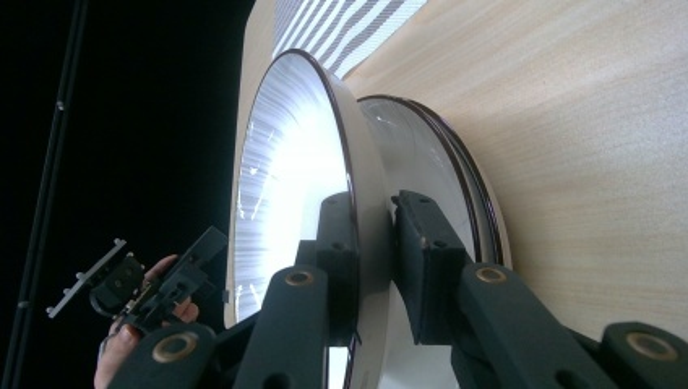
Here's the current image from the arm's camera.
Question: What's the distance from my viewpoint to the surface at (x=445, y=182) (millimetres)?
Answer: 147 millimetres

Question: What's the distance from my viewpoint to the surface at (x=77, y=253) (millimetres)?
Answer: 1178 millimetres

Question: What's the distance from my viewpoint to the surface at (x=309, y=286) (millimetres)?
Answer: 65 millimetres

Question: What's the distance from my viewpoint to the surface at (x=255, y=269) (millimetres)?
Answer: 233 millimetres

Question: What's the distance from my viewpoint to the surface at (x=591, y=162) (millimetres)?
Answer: 123 millimetres

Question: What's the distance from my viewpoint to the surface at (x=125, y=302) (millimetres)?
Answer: 349 millimetres

